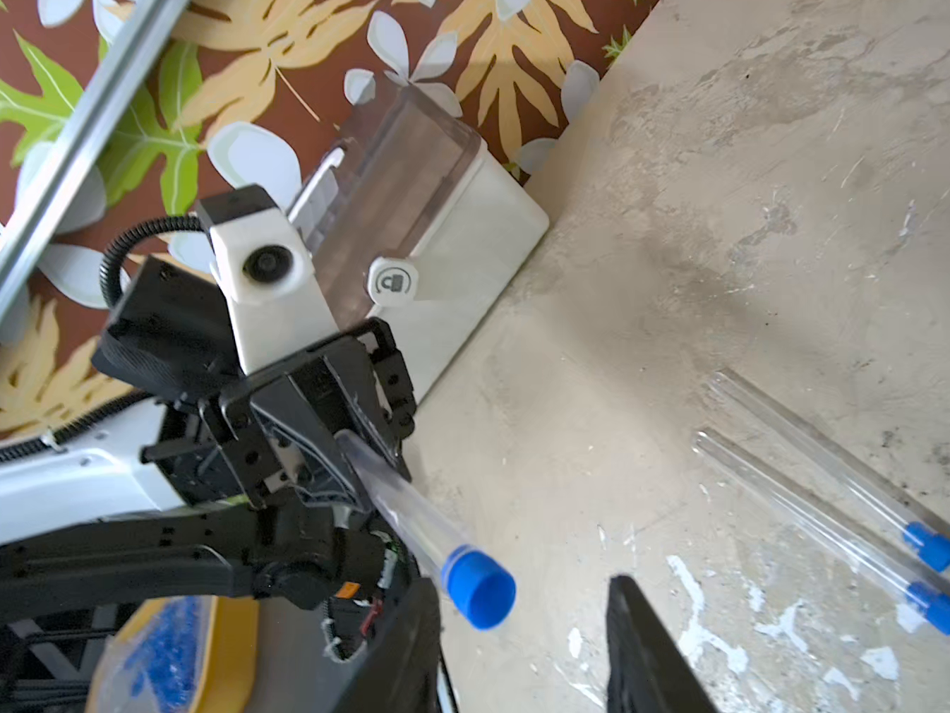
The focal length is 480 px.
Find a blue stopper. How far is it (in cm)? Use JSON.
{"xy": [480, 586], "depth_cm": 12.6}
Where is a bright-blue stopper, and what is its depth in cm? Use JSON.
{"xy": [941, 609], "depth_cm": 22.7}
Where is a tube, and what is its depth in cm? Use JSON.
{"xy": [904, 579], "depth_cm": 24.9}
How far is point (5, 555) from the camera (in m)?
0.34
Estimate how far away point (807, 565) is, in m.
0.28
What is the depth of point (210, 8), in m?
0.48
